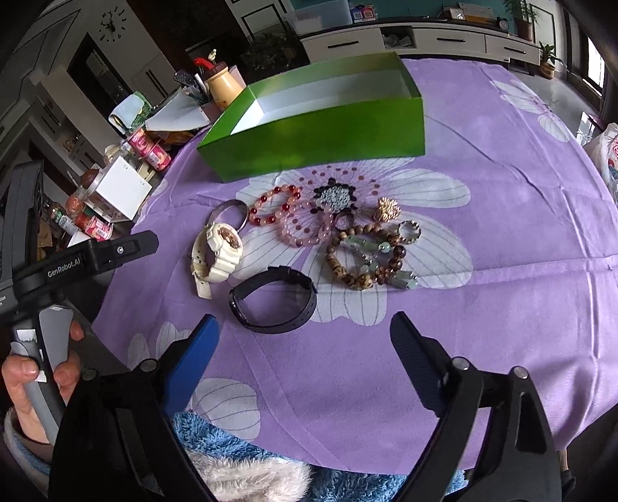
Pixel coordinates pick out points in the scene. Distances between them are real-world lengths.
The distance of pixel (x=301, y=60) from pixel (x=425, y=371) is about 2160mm.
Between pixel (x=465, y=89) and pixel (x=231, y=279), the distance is 476mm.
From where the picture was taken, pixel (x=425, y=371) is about 71mm away.
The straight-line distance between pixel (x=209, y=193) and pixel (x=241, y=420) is 298mm.
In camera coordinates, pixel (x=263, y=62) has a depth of 1514mm.
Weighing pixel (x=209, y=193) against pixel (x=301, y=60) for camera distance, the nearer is pixel (x=209, y=193).
